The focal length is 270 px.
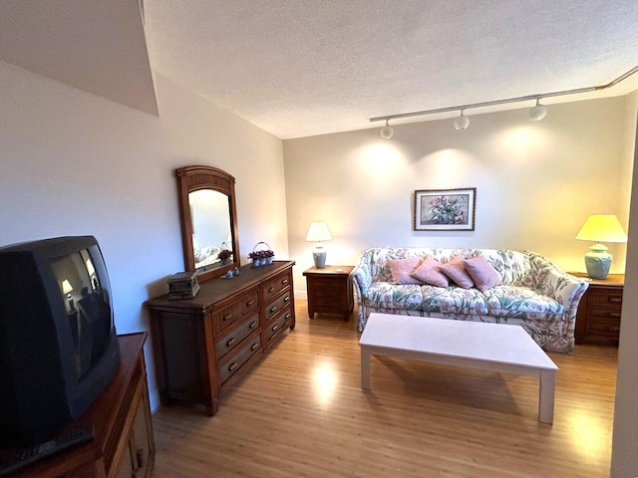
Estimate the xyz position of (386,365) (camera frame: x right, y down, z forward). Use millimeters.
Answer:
(624, 1179, 2533)

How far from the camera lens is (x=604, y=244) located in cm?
315

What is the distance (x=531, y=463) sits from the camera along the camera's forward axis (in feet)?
5.00

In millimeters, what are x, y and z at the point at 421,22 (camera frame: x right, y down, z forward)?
(603, -1280, 1612)

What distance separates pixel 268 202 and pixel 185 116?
159 centimetres

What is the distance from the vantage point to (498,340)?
209 cm

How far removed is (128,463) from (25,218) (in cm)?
124

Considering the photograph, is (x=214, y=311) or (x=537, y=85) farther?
(x=537, y=85)

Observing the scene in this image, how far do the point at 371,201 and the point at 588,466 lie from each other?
310 cm

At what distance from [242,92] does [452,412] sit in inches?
121

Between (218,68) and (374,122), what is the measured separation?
84.3 inches

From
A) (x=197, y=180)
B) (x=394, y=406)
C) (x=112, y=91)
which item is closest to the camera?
(x=112, y=91)

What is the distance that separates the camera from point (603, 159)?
10.1 ft

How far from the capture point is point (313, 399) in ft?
6.91

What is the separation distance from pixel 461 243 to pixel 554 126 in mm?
1665

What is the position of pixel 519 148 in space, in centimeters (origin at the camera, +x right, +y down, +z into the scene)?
(243, -109, 330)

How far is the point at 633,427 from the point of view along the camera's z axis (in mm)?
889

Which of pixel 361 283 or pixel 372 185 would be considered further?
pixel 372 185

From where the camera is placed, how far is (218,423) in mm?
1897

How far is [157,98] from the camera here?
6.42 ft

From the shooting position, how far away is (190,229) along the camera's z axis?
2.34 m

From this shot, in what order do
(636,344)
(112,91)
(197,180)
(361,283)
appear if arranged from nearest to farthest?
(636,344)
(112,91)
(197,180)
(361,283)

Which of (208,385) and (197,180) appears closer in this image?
(208,385)
